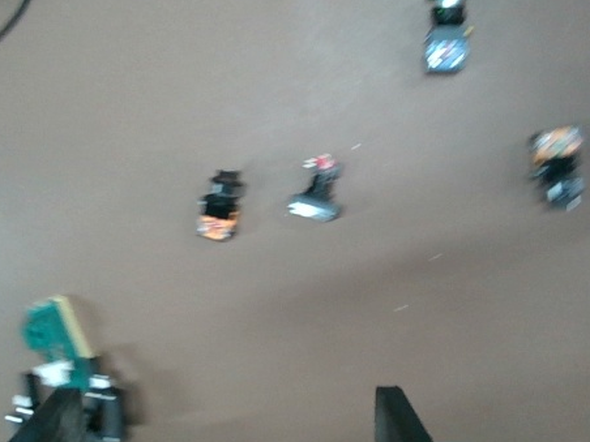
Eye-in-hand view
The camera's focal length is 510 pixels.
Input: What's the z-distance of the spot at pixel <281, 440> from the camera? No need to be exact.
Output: about 61 cm
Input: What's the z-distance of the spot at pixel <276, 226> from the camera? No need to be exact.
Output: about 56 cm
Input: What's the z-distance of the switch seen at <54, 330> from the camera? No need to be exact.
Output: about 59 cm
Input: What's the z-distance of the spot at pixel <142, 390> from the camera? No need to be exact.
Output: about 62 cm
